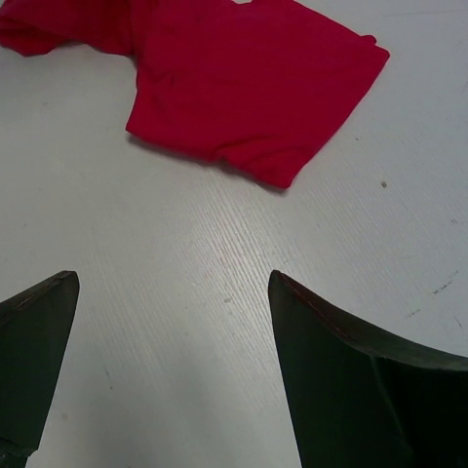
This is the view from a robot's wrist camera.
jaw tips to the cloth near (248,87) forward along the tool axis = 29.5 cm
side shift to align with the cloth near (248,87) = right by 6.7 cm
